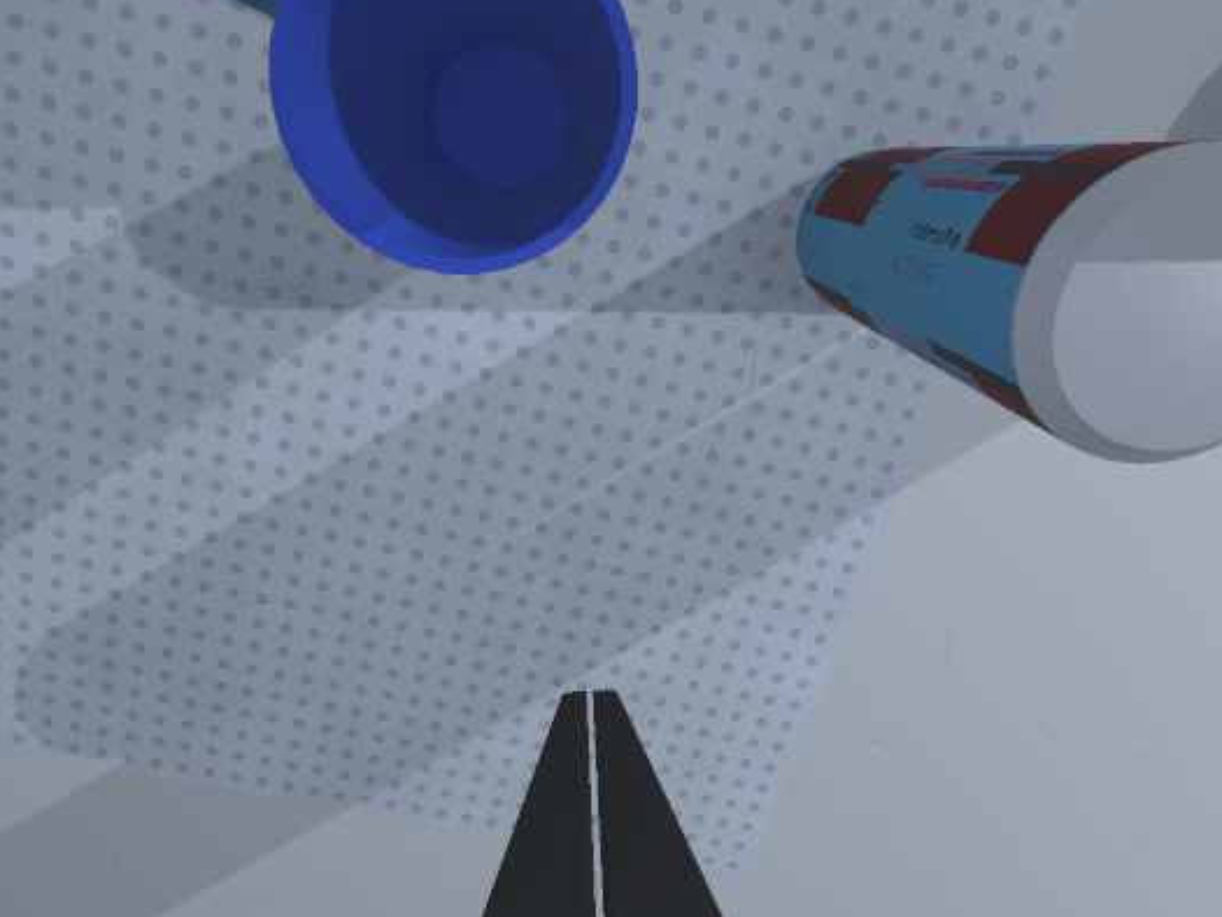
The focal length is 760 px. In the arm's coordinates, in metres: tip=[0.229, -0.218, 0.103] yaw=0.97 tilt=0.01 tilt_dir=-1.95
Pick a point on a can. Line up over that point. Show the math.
Can: at (1088, 280)
Going straight down, the gripper lands at: (580, 414)
Gap right in the image ≈ 0.080 m
Gap up in the image ≈ 0.063 m
Image right, in the arm's axes = (cos(yaw), sin(yaw)) = (cos(0.97), sin(0.97)) = (0.565, 0.825)
Image up, in the arm's axes = (-sin(yaw), cos(yaw)) = (-0.825, 0.565)
Move = gap right * image right + gap up * image up = 0.080 * (0.565, 0.825) + 0.063 * (-0.825, 0.565) = (-0.007, 0.102) m
Goal = tip + move = (0.229, -0.218) + (-0.007, 0.102) = (0.222, -0.116) m
Distance to move = sqrt((-0.007)^2 + 0.102^2) = 0.102 m
Lined up before moving (within 0.02 m)? 0.102 >= 0.02, so no
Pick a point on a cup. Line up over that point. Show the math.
Cup: at (452, 77)
Going straight down, the gripper lands at: (580, 414)
Gap right in the image ≈ -0.033 m
Gap up in the image ≈ 0.110 m
Image right, in the arm's axes = (cos(yaw), sin(yaw)) = (cos(0.97), sin(0.97)) = (0.565, 0.825)
Image up, in the arm's axes = (-sin(yaw), cos(yaw)) = (-0.825, 0.565)
Move = gap right * image right + gap up * image up = -0.033 * (0.565, 0.825) + 0.110 * (-0.825, 0.565) = (-0.109, 0.035) m
Goal = tip + move = (0.229, -0.218) + (-0.109, 0.035) = (0.120, -0.183) m
Distance to move = sqrt((-0.109)^2 + 0.035^2) = 0.114 m
Lined up before moving (within 0.02 m)? 0.114 >= 0.02, so no
